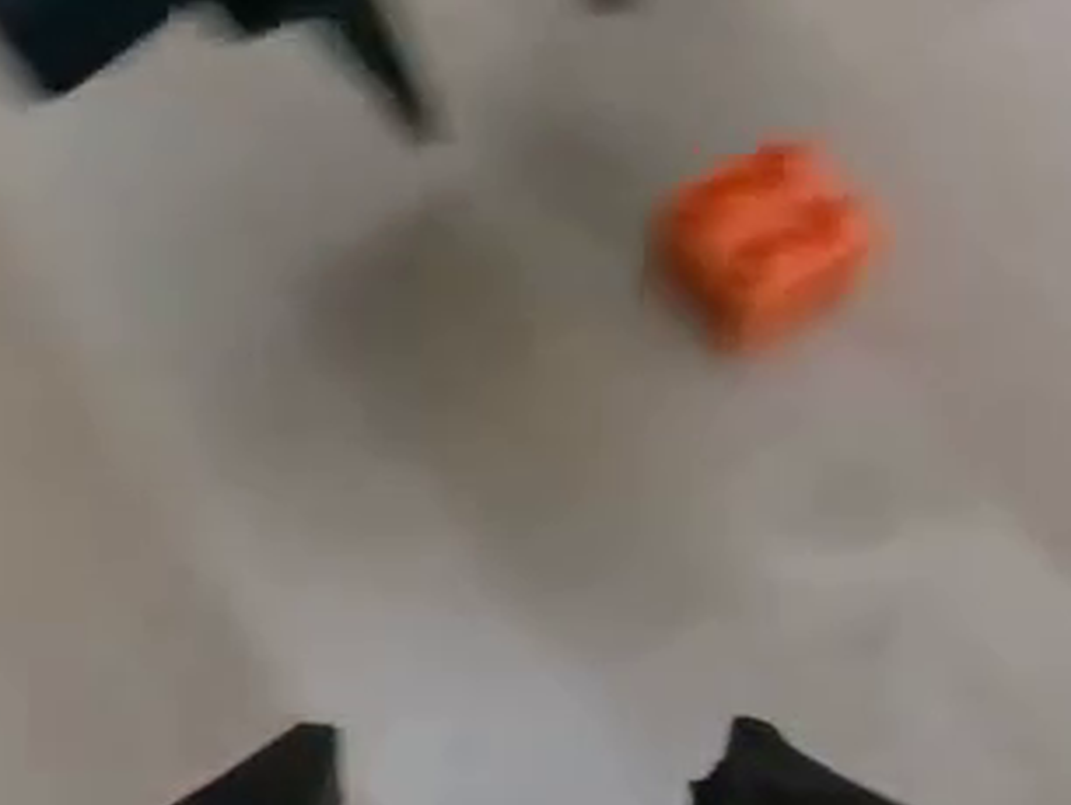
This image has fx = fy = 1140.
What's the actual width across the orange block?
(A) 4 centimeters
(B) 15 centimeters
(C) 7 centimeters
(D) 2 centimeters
A
